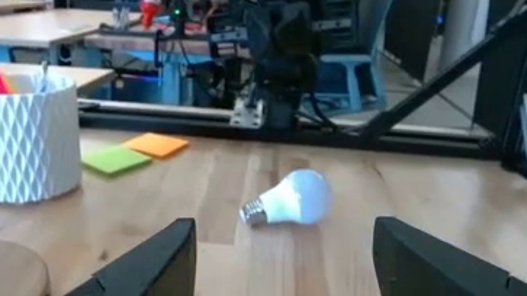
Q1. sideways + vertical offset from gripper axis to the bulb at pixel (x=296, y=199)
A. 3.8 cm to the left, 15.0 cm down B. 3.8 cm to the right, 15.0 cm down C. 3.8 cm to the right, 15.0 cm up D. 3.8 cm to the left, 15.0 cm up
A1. B. 3.8 cm to the right, 15.0 cm down

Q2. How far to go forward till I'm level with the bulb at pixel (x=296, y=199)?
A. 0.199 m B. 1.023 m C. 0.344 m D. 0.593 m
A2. C. 0.344 m

